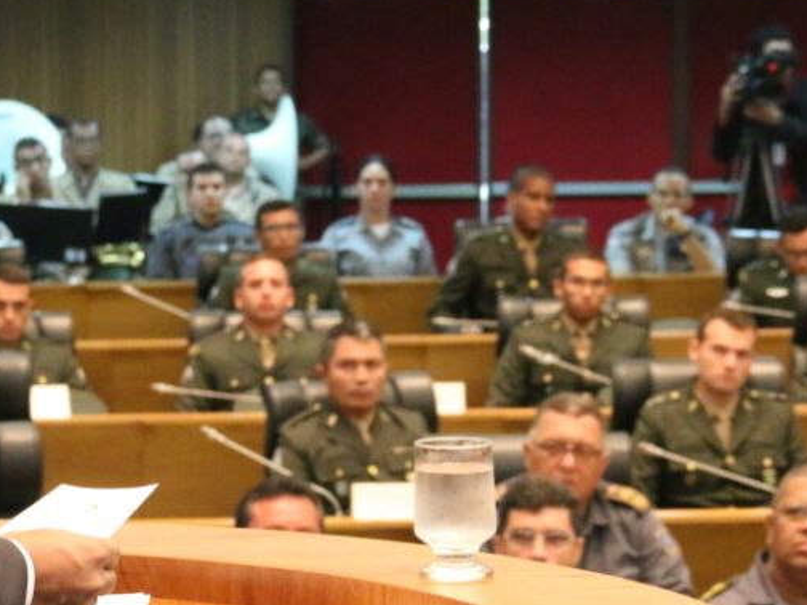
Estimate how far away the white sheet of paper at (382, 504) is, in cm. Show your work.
Edges: (349, 501), (415, 501)
True size: about 15.4 cm
Size in pixels = 415 - 349 = 66 px
Focal length: about 2310 px
Depth = focal length * true size / size in pixels = 2310 * 15.4 / 66 = 539.0 cm
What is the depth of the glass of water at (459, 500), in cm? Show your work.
Edges: (454, 436), (454, 583)
True size: about 12.7 cm
Size in pixels = 583 - 436 = 147 px
Depth = focal length * true size / size in pixels = 2310 * 12.7 / 147 = 199.6 cm
